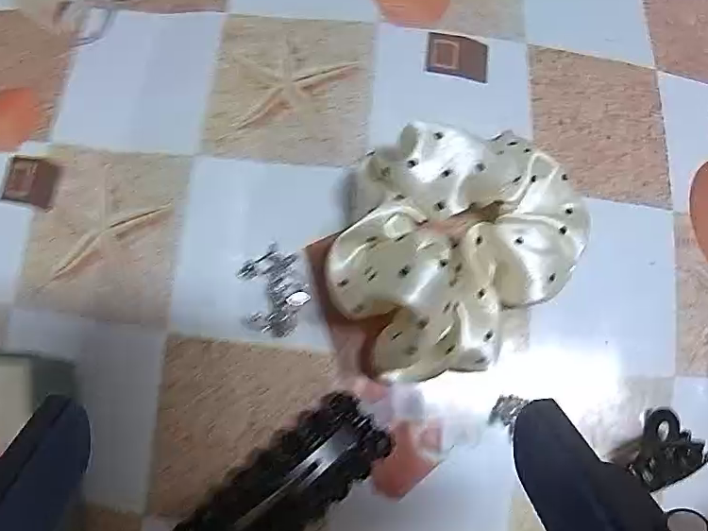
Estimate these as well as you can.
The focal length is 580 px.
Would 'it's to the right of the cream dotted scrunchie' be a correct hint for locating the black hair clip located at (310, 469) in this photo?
no
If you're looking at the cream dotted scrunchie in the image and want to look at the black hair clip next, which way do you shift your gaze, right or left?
left
